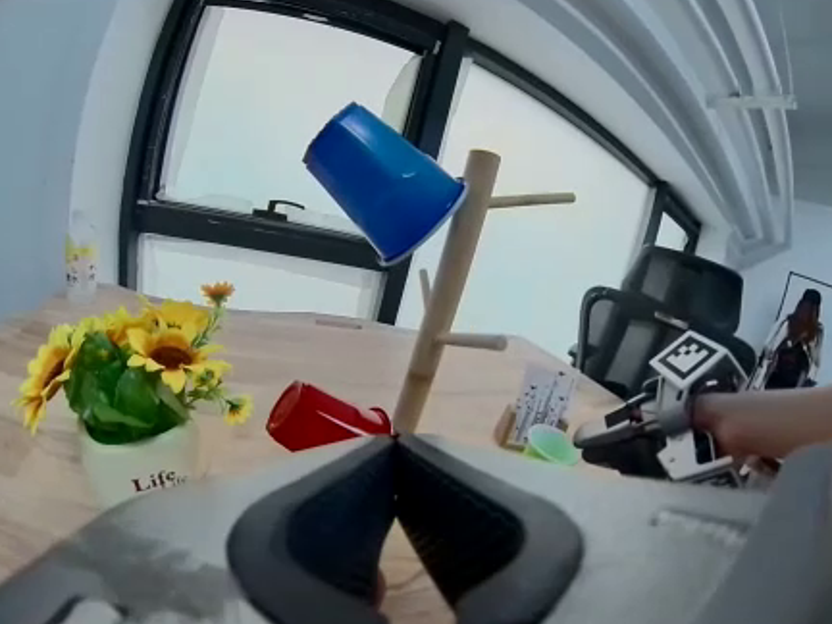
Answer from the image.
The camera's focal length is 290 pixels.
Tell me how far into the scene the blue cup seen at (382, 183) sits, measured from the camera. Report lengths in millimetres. ~141 mm
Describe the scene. A wooden table by dark-framed windows holds a potted bunch of yellow flowers, a wooden stand with pegs, and several colourful cups. Dark gripper jaws are in the foreground, and someone's arm with another gripper device reaches in from the right. A black office chair stands behind the table.
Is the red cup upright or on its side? On its side
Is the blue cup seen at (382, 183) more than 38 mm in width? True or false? true
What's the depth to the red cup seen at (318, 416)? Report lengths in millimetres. ~190 mm
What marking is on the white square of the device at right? It has a black and white blocky marker pattern.
